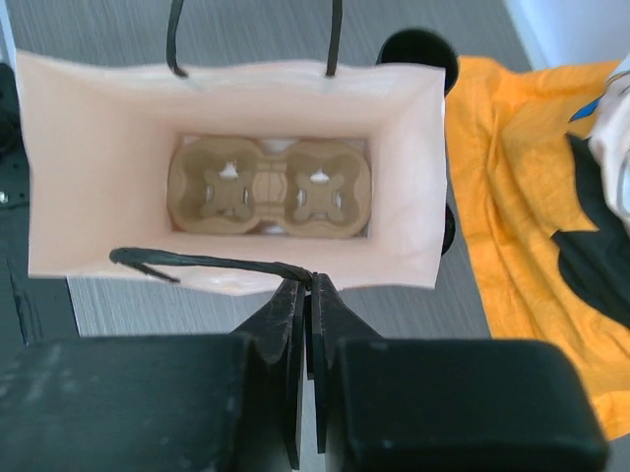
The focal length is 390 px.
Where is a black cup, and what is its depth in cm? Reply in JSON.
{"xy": [411, 46], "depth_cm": 44.4}
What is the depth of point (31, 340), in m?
0.455
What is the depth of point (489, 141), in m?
0.523
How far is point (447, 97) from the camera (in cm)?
54.4
